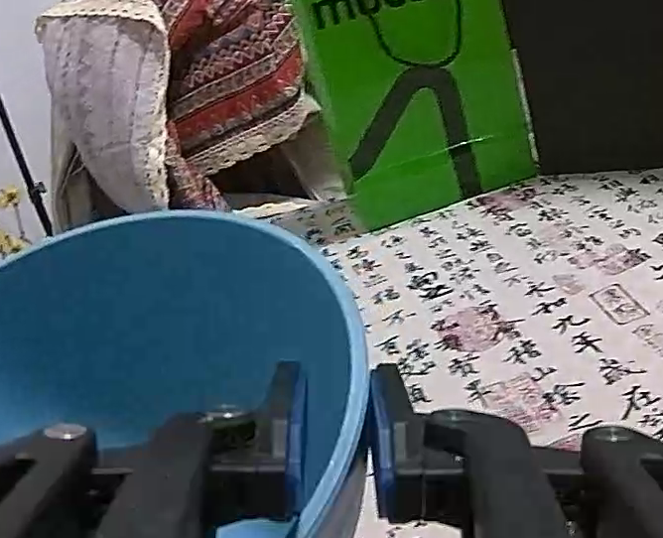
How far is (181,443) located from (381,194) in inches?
23.64

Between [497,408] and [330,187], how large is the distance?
0.998 metres

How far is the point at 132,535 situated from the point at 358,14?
59.7 cm

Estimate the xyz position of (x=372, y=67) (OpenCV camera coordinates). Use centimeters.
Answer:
(3.6, -17.7, 63.5)

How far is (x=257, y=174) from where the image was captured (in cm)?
134.4

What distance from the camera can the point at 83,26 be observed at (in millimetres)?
1155

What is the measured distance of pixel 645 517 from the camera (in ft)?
0.237

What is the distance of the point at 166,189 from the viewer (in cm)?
106.0

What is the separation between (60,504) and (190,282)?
132 mm

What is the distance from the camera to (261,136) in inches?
47.92

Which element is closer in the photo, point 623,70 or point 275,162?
point 623,70

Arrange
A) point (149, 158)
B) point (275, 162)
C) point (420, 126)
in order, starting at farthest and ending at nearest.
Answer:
point (275, 162), point (149, 158), point (420, 126)

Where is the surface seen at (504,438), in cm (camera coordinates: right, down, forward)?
(2.4, 2.4, 10.1)

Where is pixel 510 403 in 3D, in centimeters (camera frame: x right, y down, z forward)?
(10.5, 8.0, 42.4)

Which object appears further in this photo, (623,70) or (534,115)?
(534,115)

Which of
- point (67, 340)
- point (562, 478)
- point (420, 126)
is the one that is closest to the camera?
point (562, 478)

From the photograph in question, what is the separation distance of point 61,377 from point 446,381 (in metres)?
0.291

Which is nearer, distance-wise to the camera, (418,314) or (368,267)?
(418,314)

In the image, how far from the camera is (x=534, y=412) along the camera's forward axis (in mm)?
409

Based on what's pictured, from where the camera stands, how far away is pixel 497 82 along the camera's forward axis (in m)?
0.661

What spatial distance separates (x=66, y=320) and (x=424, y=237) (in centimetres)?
46.5

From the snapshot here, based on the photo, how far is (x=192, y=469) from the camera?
0.294 ft

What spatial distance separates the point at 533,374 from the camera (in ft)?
1.442
